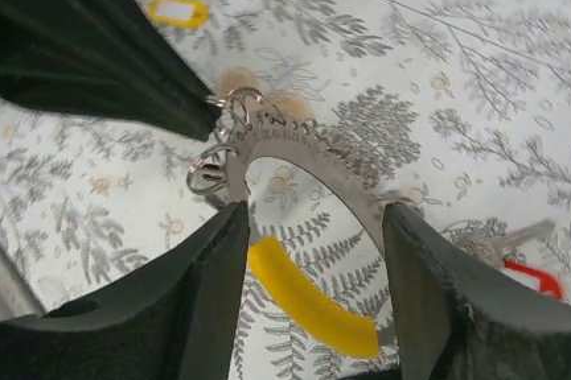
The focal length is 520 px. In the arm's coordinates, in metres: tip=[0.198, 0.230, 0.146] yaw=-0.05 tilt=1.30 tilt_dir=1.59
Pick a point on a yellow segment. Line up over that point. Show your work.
Yellow segment: at (348, 333)
Going straight down, the gripper lands at: (380, 287)
Error right in the image ≈ -0.006 m
Error up in the image ≈ -0.027 m
Image right, in the arm's axes = (cos(yaw), sin(yaw)) = (cos(-0.05), sin(-0.05)) = (0.999, -0.050)
Image up, in the arm's axes = (-sin(yaw), cos(yaw)) = (0.050, 0.999)
Move = error right × image right + error up × image up = -0.006 × (0.999, -0.050) + (-0.027) × (0.050, 0.999) = (-0.007, -0.027) m
Goal = tip + move = (0.198, 0.230) + (-0.007, -0.027) = (0.191, 0.203) m
Distance to move = √((-0.007)² + (-0.027)²) = 0.028 m
Lined up before the move (within 0.02 m)? 0.028 ≥ 0.02, so no
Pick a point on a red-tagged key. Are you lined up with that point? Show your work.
Red-tagged key: at (539, 277)
Going straight down, the gripper lands at: (380, 287)
Error right in the image ≈ 0.080 m
Error up in the image ≈ 0.002 m
Image right, in the arm's axes = (cos(yaw), sin(yaw)) = (cos(-0.05), sin(-0.05)) = (0.999, -0.050)
Image up, in the arm's axes = (-sin(yaw), cos(yaw)) = (0.050, 0.999)
Move = error right × image right + error up × image up = 0.080 × (0.999, -0.050) + 0.002 × (0.050, 0.999) = (0.080, -0.002) m
Goal = tip + move = (0.198, 0.230) + (0.080, -0.002) = (0.278, 0.228) m
Distance to move = √(0.080² + (-0.002)²) = 0.080 m
Lined up (within 0.02 m)? 0.080 ≥ 0.02, so no
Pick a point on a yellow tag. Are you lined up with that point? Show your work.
Yellow tag: at (169, 9)
Going straight down, the gripper lands at: (380, 287)
Error right in the image ≈ -0.144 m
Error up in the image ≈ 0.201 m
Image right, in the arm's axes = (cos(yaw), sin(yaw)) = (cos(-0.05), sin(-0.05)) = (0.999, -0.050)
Image up, in the arm's axes = (-sin(yaw), cos(yaw)) = (0.050, 0.999)
Move = error right × image right + error up × image up = -0.144 × (0.999, -0.050) + 0.201 × (0.050, 0.999) = (-0.134, 0.208) m
Goal = tip + move = (0.198, 0.230) + (-0.134, 0.208) = (0.064, 0.438) m
Distance to move = √((-0.134)² + 0.208²) = 0.247 m
Lined up (within 0.02 m)? 0.247 ≥ 0.02, so no
